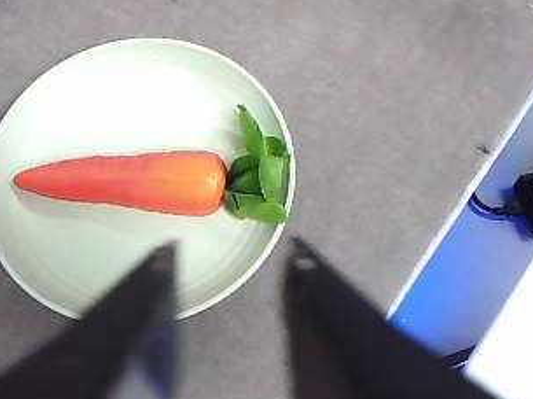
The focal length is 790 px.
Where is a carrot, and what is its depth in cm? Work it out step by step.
Location: (173, 181)
Endpoints: (14, 182), (224, 182)
Size in the image = 224 - 14 = 210 px
Physical size ≈ 14.0 cm
Depth = focal length * physical size / size in the image = 790 * 14.0 / 210 = 52.7 cm
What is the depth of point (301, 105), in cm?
56.0
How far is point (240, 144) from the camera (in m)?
0.542
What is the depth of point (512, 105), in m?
0.551
